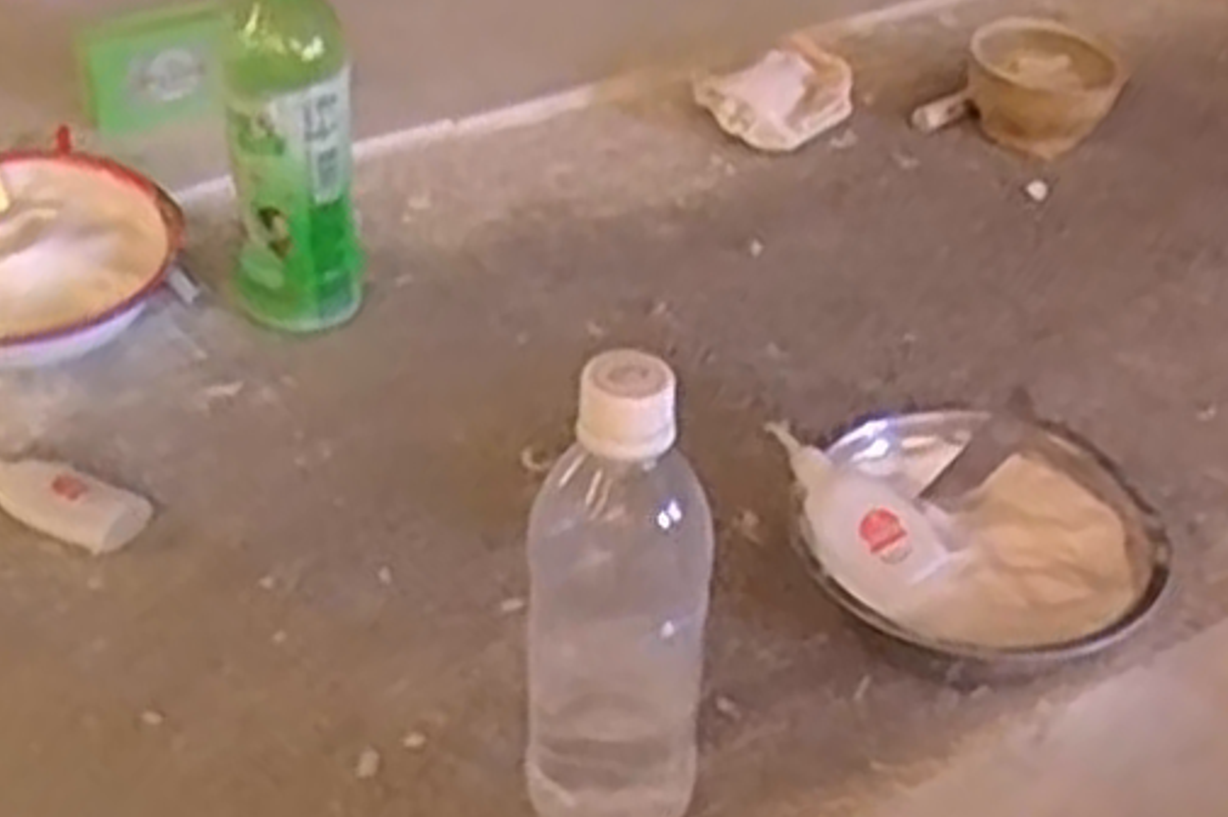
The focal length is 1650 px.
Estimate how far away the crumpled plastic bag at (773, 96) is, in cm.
107.0
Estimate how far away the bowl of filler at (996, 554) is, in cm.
74.4
